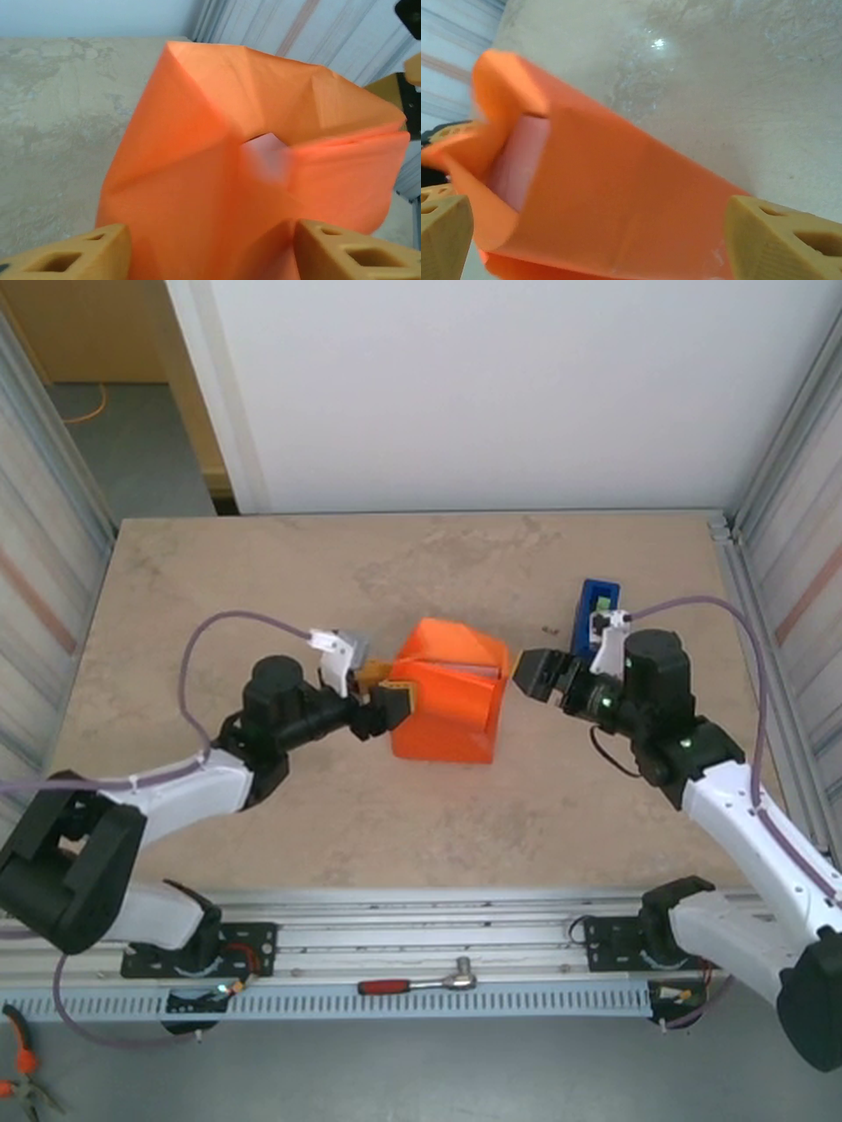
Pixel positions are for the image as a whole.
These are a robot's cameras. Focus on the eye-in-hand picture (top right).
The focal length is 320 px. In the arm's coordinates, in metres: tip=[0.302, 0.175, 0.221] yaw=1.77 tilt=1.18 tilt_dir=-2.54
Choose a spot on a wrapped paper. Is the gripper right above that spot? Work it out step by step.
Wrapped paper: at (622, 202)
Where the gripper would land: (799, 255)
Offset right in the image: about -0.029 m
Offset up in the image: about 0.014 m
Image right, in the arm's axes = (cos(yaw), sin(yaw)) = (cos(1.77), sin(1.77)) = (-0.198, 0.980)
Image up, in the arm's axes = (-sin(yaw), cos(yaw)) = (-0.980, -0.198)
Move = offset right * image right + offset up * image up = -0.029 * (-0.198, 0.980) + 0.014 * (-0.980, -0.198) = (-0.008, -0.031) m
Target = tip + move = (0.302, 0.175) + (-0.008, -0.031) = (0.294, 0.144) m
Length of the move = sqrt((-0.008)^2 + (-0.031)^2) = 0.032 m
Lined up (within 0.02 m)? 0.032 >= 0.02, so no
